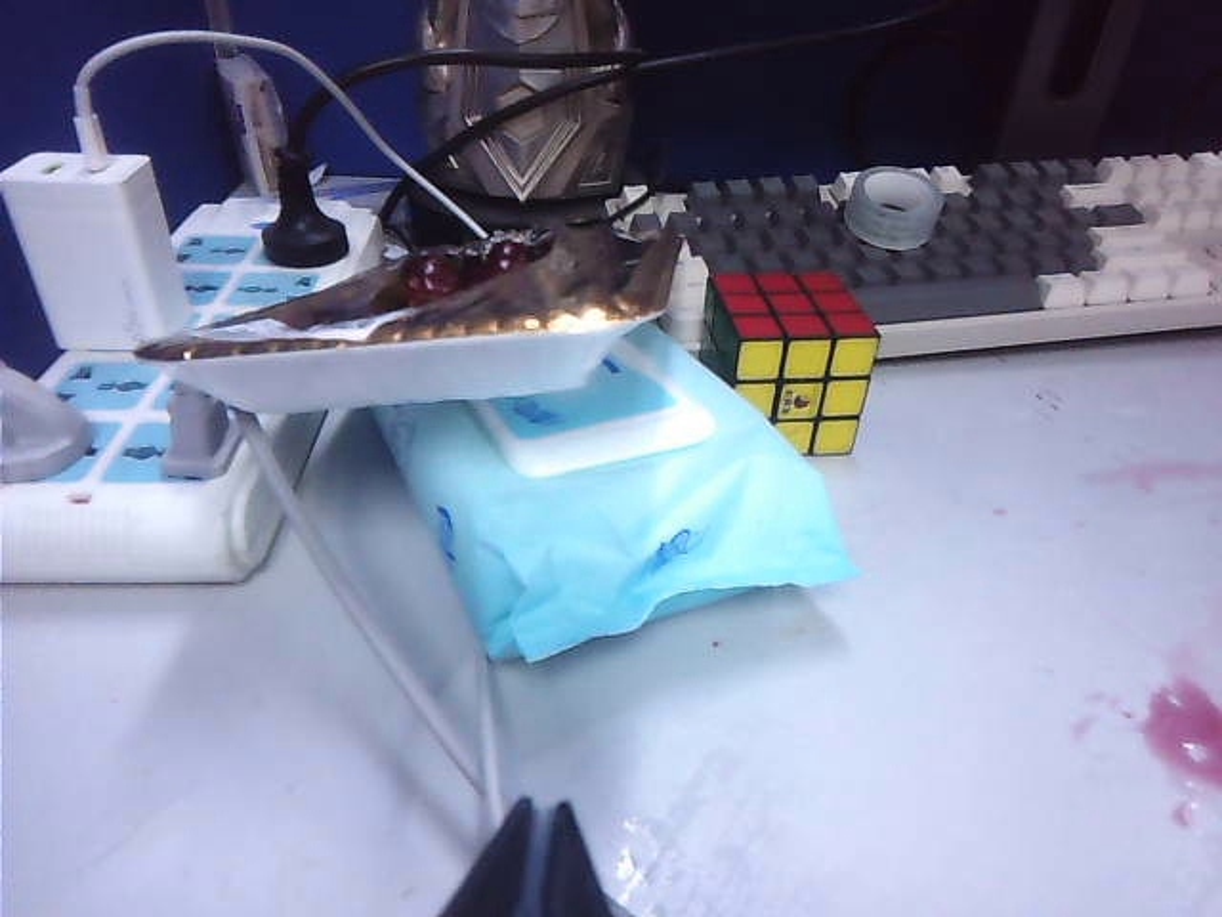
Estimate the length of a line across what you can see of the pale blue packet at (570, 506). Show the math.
Actual size ≈ 11.4 cm
Opposite edges: (440, 548), (786, 439)
Size in pixels = sqrt((786 - 440)^2 + (548 - 439)^2) = 363 px
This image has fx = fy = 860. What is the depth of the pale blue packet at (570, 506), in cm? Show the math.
Depth = focal length * actual size / size in pixels = 860 * 11.4 / 363 = 27.0 cm
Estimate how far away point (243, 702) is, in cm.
25.1
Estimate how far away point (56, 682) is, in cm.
25.4
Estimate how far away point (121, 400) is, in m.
0.318
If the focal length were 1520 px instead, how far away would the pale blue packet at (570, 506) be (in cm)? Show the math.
Depth = focal length * actual size / size in pixels = 1520 * 11.4 / 363 = 47.7 cm
